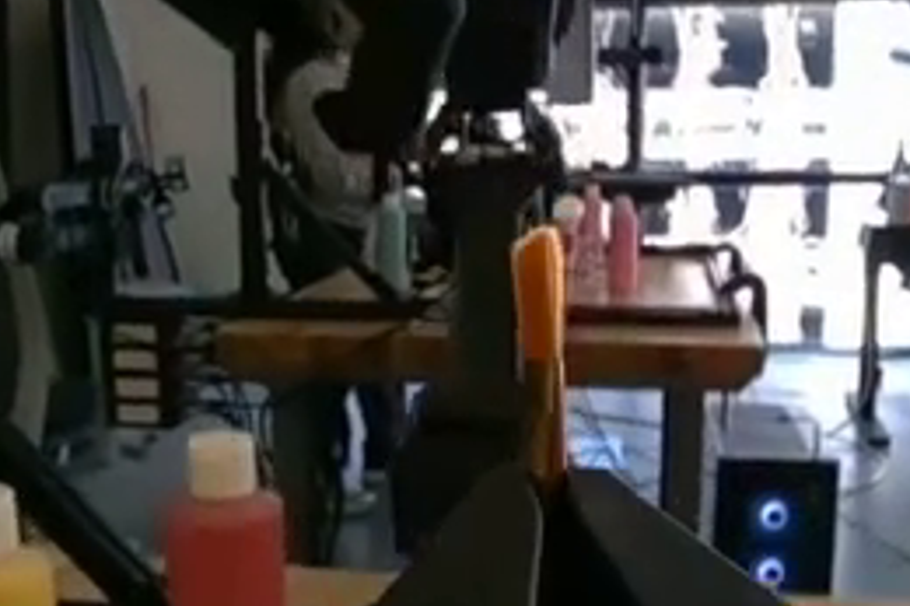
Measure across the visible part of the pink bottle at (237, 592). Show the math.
Actual size: about 4.7 cm
Opposite edges: (169, 597), (284, 590)
Size in the image = sqrt((284 - 169)^2 + (597 - 590)^2) = 115 px
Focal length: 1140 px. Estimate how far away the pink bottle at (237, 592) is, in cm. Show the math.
Distance = focal length * actual size / size in the image = 1140 * 4.7 / 115 = 46.6 cm
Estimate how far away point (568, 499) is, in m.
0.10
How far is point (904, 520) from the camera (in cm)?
311.2
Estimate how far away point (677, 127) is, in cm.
444.4
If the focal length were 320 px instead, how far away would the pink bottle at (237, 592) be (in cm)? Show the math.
Distance = focal length * actual size / size in the image = 320 * 4.7 / 115 = 13.1 cm
